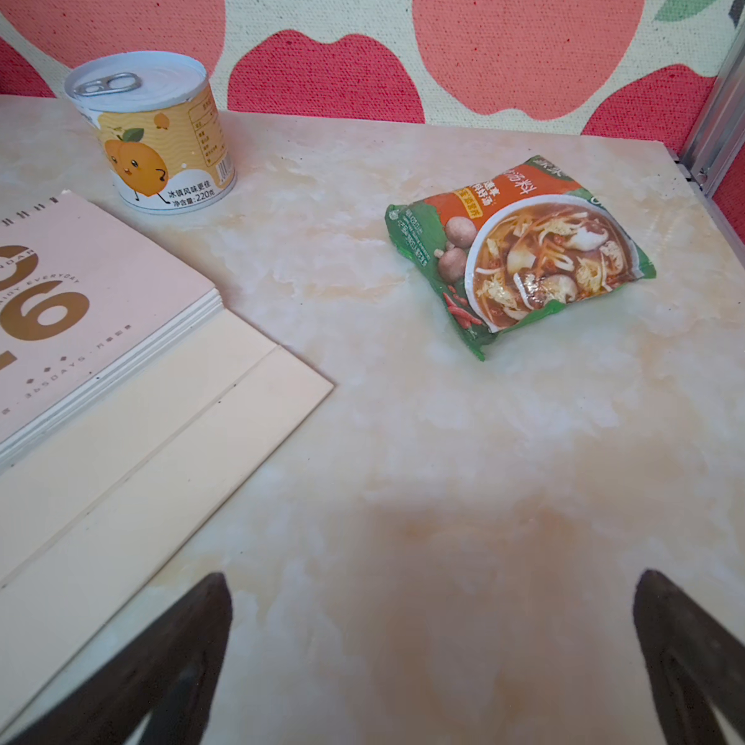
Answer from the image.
Starting your eye at the yellow can at x=142, y=97 in the image and moving it to the green snack packet at x=519, y=246, does your gaze move right or left? right
To put the green snack packet at x=519, y=246 on the opposite side of the yellow can at x=142, y=97 in the camera's view, should it be moved right or left? left
